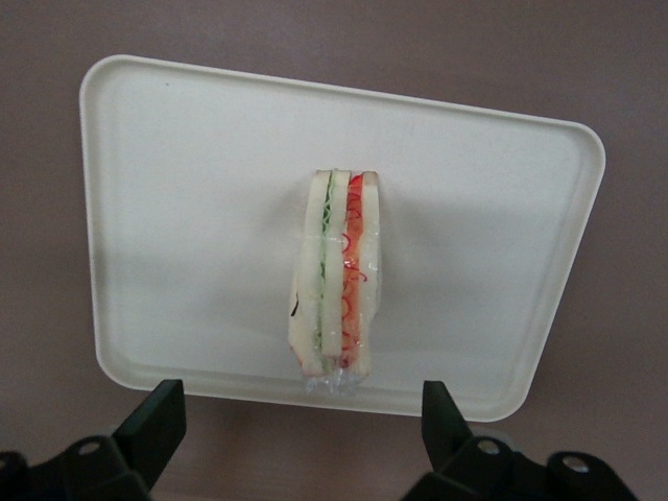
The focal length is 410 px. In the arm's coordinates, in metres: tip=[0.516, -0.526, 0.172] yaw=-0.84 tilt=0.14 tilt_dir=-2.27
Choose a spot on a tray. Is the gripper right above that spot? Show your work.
Tray: pixel (188, 209)
Where the gripper would land: (313, 300)
Gap right in the picture ≈ -0.097 m
Gap up in the picture ≈ 0.040 m
Picture right, in the arm's axes = (cos(yaw), sin(yaw)) = (cos(-0.84), sin(-0.84)) = (0.667, -0.745)
Picture up, in the arm's axes = (-sin(yaw), cos(yaw)) = (0.745, 0.667)
Move = gap right × picture right + gap up × picture up = -0.097 × (0.667, -0.745) + 0.040 × (0.745, 0.667) = (-0.035, 0.099) m
Target = tip + move = (0.516, -0.526) + (-0.035, 0.099) = (0.481, -0.427) m
Distance to move = √((-0.035)² + 0.099²) = 0.105 m
Lined up (within 0.02 m)? 0.105 ≥ 0.02, so no
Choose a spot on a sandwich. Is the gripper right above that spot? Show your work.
Sandwich: pixel (336, 284)
Where the gripper would land: (313, 300)
Gap right in the picture ≈ 0.014 m
Gap up in the picture ≈ 0.009 m
Picture right, in the arm's axes = (cos(yaw), sin(yaw)) = (cos(-0.84), sin(-0.84)) = (0.667, -0.745)
Picture up, in the arm's axes = (-sin(yaw), cos(yaw)) = (0.745, 0.667)
Move = gap right × picture right + gap up × picture up = 0.014 × (0.667, -0.745) + 0.009 × (0.745, 0.667) = (0.016, -0.004) m
Target = tip + move = (0.516, -0.526) + (0.016, -0.004) = (0.532, -0.530) m
Distance to move = √(0.016² + (-0.004)²) = 0.016 m
Lined up (within 0.02 m)? 0.016 < 0.02, so yes
